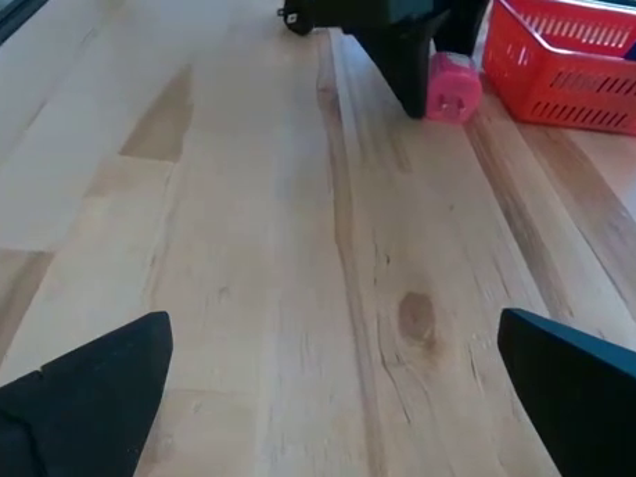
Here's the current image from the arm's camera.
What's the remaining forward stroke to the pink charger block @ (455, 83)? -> 8.8 in.
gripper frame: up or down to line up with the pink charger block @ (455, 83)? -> Up.
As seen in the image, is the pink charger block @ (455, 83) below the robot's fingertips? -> No.
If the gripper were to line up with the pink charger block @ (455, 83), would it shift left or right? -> Right.
